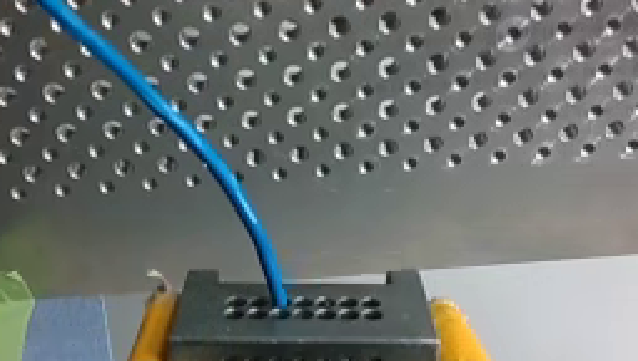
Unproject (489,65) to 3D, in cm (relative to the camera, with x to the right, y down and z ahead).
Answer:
(7.1, -4.7, 31.7)

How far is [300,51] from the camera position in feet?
0.997

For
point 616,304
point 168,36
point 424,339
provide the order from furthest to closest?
point 616,304
point 168,36
point 424,339

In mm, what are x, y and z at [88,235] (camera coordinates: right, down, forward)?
(-110, 26, 355)

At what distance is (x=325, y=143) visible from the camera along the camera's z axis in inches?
12.99

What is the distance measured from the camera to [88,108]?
321 mm

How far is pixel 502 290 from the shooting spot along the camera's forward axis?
503 mm

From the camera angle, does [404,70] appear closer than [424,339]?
No

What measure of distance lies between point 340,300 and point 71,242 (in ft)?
0.906

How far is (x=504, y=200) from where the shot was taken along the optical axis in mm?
353

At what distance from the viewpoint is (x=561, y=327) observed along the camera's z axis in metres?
0.531

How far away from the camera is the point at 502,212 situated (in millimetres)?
357

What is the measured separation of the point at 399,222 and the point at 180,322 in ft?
0.836

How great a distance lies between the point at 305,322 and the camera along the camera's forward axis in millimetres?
107

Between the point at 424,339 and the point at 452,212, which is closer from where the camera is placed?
the point at 424,339

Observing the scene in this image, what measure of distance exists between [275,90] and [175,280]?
4.55 inches

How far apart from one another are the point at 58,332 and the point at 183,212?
23.5 centimetres

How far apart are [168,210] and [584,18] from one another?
19.6 centimetres

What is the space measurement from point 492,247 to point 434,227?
0.033m

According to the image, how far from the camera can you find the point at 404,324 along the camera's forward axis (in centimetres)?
10.8

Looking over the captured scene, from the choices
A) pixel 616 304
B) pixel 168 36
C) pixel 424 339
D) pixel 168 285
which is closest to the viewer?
pixel 424 339

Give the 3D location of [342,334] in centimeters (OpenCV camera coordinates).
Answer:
(0.3, 2.2, 10.5)
